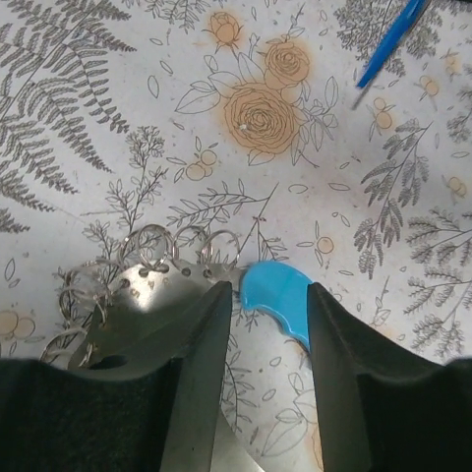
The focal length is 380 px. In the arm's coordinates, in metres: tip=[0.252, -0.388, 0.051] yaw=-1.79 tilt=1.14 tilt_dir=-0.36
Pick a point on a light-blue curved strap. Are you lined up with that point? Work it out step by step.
Light-blue curved strap: pixel (272, 287)
Going straight down, the gripper lands at: (246, 296)
Gap right in the picture: about 0.012 m
Gap up in the picture: about 0.005 m
Picture right, in the arm's axes = (cos(yaw), sin(yaw)) = (cos(-1.79), sin(-1.79)) = (-0.217, -0.976)
Picture up, in the arm's axes = (-sin(yaw), cos(yaw)) = (0.976, -0.217)
Move = gap right * picture right + gap up * picture up = 0.012 * (-0.217, -0.976) + 0.005 * (0.976, -0.217) = (0.002, -0.013) m
New position = tip + move = (0.252, -0.388) + (0.002, -0.013) = (0.254, -0.401) m
Length of the move = sqrt(0.002^2 + (-0.013)^2) = 0.013 m
Lined up (within 0.02 m)? 0.013 < 0.02, so yes
